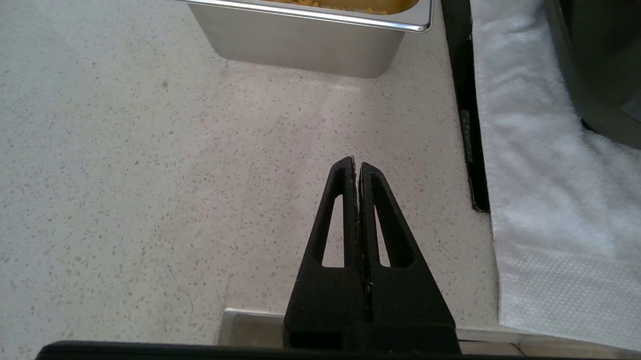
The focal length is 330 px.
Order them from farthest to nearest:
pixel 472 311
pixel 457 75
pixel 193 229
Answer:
pixel 457 75 > pixel 193 229 > pixel 472 311

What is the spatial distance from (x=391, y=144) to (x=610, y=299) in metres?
0.228

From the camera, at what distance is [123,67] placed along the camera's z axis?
0.398 meters

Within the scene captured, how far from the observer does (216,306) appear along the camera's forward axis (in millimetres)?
274

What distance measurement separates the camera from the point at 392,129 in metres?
0.353

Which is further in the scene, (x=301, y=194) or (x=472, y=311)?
(x=301, y=194)

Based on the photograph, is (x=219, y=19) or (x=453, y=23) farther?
(x=453, y=23)

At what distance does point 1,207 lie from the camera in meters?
0.317

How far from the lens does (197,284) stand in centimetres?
28.2

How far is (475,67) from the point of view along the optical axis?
0.383 m

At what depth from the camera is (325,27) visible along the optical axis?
0.309m

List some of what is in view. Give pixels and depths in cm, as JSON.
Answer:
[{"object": "white towel", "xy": [541, 190], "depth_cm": 30.8}]

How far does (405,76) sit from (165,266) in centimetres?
32.9

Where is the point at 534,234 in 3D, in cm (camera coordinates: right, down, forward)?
(19.1, 4.5, 29.1)

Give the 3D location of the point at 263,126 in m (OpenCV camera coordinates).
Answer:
(-0.063, -0.063, 0.356)

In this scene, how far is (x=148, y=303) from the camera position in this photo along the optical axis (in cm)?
27.6

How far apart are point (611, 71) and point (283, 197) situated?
0.335 m

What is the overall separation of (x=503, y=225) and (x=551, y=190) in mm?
62
